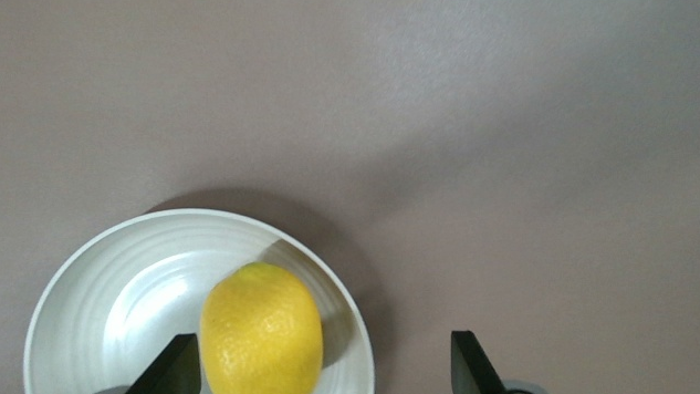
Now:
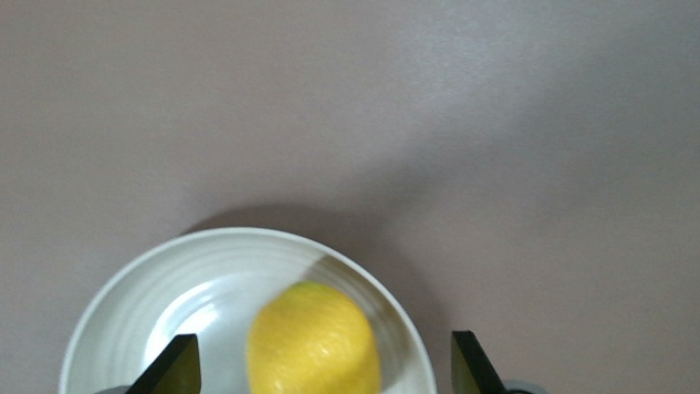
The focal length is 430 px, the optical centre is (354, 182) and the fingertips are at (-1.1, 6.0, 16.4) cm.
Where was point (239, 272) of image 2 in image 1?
[201, 250]
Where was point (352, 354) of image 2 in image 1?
[294, 330]
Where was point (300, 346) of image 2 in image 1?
[247, 321]
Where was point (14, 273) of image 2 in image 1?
out of view
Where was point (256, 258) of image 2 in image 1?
[217, 237]
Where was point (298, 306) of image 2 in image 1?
[248, 284]
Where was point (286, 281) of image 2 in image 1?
[244, 261]
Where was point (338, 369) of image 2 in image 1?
[281, 342]
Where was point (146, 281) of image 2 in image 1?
[111, 254]
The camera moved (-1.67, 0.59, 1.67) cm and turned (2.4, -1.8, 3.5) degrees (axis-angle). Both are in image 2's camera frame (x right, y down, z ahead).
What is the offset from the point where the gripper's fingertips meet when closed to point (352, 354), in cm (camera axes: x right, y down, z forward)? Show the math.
In image 1: (294, 330)
Lens distortion: small
Without the rotation = (294, 330) rotated by (-2.4, 1.8, -3.5) degrees = (317, 353)
Shift in x = 317 - 352 = -35 px
Pixels from centre = 317 - 354 = -37 px
Depth = (focal length * move right - pixels from centre * move ahead) / shift = (430 * (-1.67) - (-37) * 1.67) / (-35) = (-718.1 - (-61.79)) / (-35) = -656.31 / (-35) = 18.8 cm
Right of the camera = (x - centre x) * depth / focal length = (352 - 354) * 18.8 / 430 = -0.1 cm
Down from the camera = (y - centre y) * depth / focal length = (354 - 182) * 18.8 / 430 = 7.5 cm
Offset = (right, down, depth) - fingertips = (-0.1, 7.5, 18.8) - (-1.1, 6.0, 16.4) = (1.0, 1.5, 2.4) cm
Would the fingertips close on that exact spot? no
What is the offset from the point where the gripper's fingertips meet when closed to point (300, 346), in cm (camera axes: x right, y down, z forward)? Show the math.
In image 1: (247, 321)
Lens distortion: small
Without the rotation = (247, 321) rotated by (-2.4, 1.8, -3.5) degrees = (269, 346)
Shift in x = 269 - 300 = -31 px
Pixels from centre = 269 - 354 = -85 px
Depth = (focal length * move right - pixels from centre * move ahead) / shift = (430 * (-1.67) - (-85) * 1.67) / (-31) = (-718.1 - (-141.95)) / (-31) = -576.15 / (-31) = 18.6 cm
Right of the camera = (x - centre x) * depth / focal length = (300 - 354) * 18.6 / 430 = -2.3 cm
Down from the camera = (y - centre y) * depth / focal length = (346 - 182) * 18.6 / 430 = 7.1 cm
Offset = (right, down, depth) - fingertips = (-2.3, 7.1, 18.6) - (-1.1, 6.0, 16.4) = (-1.2, 1.1, 2.2) cm
Would the fingertips close on that exact spot? no
